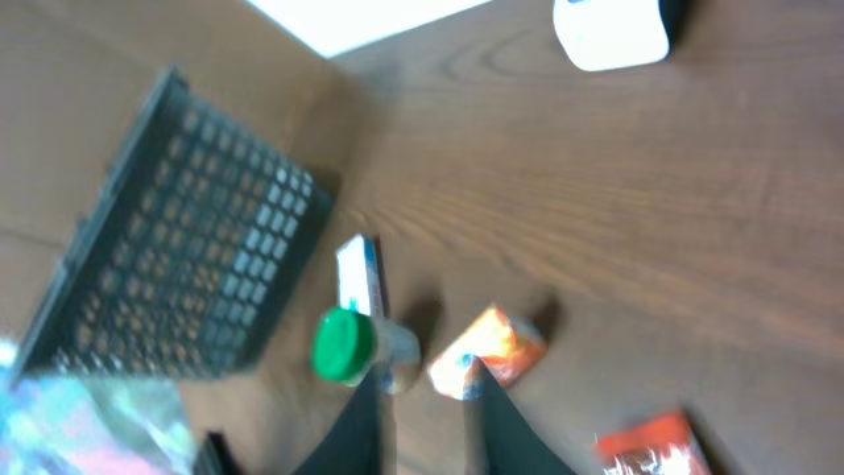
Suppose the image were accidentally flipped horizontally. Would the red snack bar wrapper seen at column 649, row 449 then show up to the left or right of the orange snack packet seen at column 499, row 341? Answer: left
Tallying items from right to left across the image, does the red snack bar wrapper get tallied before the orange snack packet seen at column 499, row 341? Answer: yes
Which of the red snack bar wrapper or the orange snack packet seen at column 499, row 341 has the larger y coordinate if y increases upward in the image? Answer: the orange snack packet
